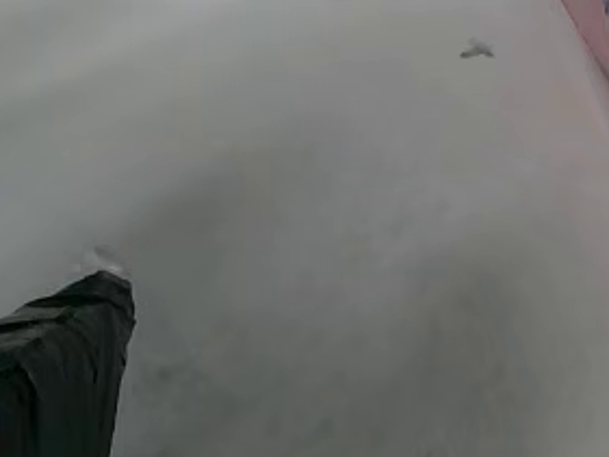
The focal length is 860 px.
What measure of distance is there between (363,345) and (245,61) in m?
0.080

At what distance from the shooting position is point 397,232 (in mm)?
181

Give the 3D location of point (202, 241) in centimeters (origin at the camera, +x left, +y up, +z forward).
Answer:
(2.1, -0.3, 18.0)

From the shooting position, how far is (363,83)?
0.672 feet

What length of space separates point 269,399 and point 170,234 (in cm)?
4.3

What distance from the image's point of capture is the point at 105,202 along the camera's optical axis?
18.4 cm

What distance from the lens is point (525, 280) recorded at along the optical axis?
17.5cm

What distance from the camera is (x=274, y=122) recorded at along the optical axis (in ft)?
0.649

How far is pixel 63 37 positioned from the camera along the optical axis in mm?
214

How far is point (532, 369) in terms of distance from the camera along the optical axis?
16.3 centimetres

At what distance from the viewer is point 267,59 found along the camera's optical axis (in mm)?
209

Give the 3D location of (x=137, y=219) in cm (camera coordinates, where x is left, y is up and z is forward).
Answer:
(3.5, 0.2, 18.2)

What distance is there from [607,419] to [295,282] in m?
0.066

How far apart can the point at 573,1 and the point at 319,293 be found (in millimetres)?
104

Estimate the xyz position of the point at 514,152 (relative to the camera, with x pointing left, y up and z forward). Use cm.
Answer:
(-4.8, 1.7, 19.3)

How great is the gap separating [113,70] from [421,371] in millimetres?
104

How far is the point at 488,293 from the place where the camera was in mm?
173
